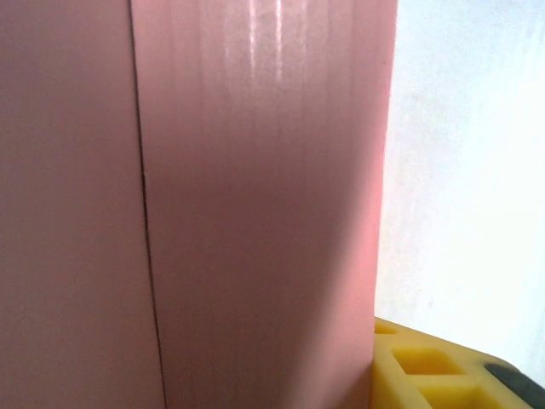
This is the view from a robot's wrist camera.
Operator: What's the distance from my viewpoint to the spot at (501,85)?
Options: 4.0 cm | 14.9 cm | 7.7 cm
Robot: 14.9 cm
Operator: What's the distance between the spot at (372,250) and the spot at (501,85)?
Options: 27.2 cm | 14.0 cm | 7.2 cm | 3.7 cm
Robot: 14.0 cm
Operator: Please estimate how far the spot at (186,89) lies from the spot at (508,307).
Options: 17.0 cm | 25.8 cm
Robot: 17.0 cm
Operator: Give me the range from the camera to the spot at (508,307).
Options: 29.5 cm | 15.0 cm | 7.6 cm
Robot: 15.0 cm
